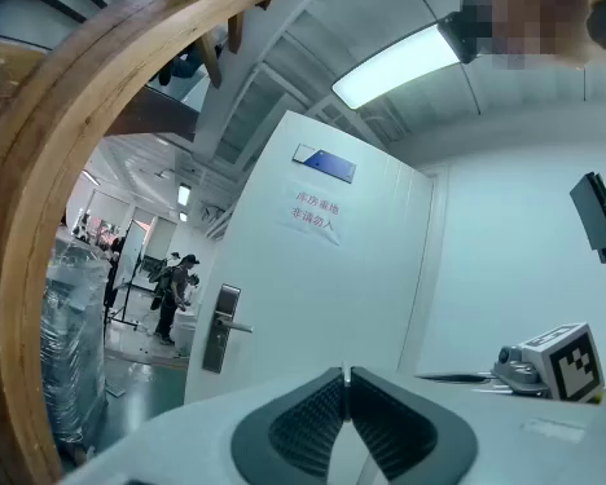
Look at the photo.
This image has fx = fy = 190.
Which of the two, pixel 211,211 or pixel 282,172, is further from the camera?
Pixel 211,211
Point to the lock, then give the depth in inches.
223,326, 26 inches
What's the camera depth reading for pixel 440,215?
34 inches
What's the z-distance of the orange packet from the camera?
Not in this picture
